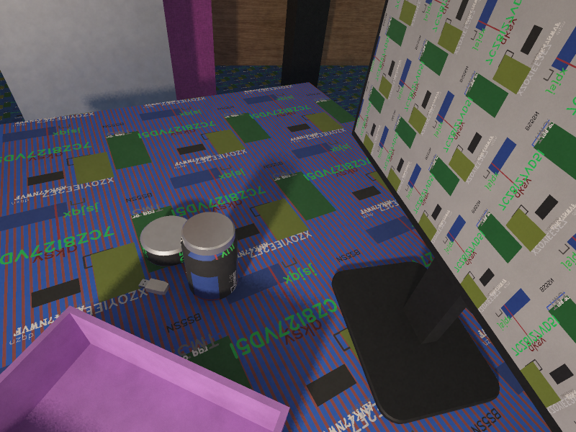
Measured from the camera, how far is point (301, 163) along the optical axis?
76.2 centimetres

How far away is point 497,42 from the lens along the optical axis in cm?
29.1

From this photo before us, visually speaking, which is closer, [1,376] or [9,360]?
[1,376]

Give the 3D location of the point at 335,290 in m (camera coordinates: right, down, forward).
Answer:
(0.072, 0.114, 0.513)

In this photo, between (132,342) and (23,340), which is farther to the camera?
(23,340)

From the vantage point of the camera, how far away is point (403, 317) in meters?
0.488

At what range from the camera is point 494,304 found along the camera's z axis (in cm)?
32.0

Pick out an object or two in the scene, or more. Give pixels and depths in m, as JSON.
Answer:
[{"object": "monitor", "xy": [475, 203], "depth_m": 0.332}, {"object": "can", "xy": [163, 240], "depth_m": 0.517}, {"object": "jar", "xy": [210, 255], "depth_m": 0.418}, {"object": "plug", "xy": [155, 286], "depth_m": 0.487}]

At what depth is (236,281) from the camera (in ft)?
1.636

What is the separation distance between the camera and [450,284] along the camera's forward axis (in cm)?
39.3

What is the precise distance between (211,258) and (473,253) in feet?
0.968

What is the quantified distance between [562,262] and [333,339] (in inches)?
11.39

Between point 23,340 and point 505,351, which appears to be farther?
point 23,340

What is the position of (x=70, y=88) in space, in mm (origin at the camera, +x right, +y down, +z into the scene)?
(-865, -509, 1342)

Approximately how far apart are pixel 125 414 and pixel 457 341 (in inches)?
16.94

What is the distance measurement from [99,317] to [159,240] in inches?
5.12

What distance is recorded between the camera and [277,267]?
545 mm

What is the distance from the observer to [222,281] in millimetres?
460
